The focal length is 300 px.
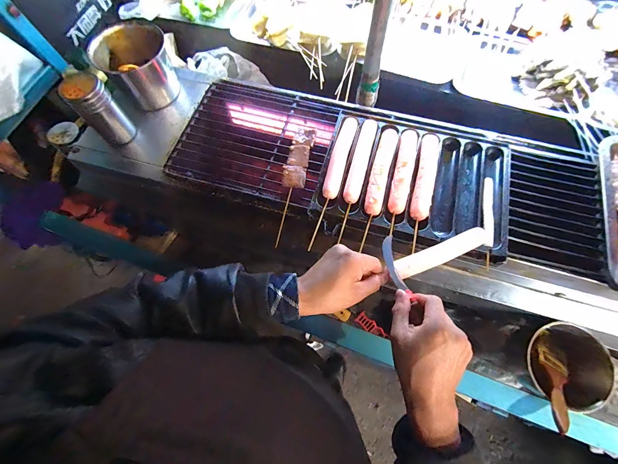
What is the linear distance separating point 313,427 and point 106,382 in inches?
6.74

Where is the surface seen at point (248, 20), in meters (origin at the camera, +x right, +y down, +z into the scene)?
(-0.147, -0.511, 0.719)

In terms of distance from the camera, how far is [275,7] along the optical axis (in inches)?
28.60

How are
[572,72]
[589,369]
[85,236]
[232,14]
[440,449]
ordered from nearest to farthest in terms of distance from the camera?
1. [440,449]
2. [589,369]
3. [572,72]
4. [232,14]
5. [85,236]

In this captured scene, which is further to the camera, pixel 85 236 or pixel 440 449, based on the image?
pixel 85 236

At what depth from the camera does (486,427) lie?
4.309 ft

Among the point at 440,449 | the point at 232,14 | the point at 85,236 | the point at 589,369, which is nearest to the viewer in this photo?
the point at 440,449

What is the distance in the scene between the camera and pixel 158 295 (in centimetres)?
35.7

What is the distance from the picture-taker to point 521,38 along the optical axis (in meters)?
0.651

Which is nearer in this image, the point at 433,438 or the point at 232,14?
the point at 433,438

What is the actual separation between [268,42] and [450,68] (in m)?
0.410

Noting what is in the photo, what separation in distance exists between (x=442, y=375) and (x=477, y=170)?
354 mm

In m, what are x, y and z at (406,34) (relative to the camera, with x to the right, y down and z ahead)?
(0.219, -0.444, 0.668)

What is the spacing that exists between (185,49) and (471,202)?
76.4cm

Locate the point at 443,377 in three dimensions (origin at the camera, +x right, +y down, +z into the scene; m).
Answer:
(0.151, 0.164, 0.333)

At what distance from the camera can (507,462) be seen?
4.154 ft

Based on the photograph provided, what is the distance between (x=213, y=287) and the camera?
0.367 metres

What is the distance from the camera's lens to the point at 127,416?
195mm

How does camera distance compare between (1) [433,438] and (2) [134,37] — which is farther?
(2) [134,37]

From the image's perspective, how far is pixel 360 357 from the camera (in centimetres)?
148.5

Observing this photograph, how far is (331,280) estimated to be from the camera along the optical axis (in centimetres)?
36.5

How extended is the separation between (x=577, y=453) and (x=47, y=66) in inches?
87.17

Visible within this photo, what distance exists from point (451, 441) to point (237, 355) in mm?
251
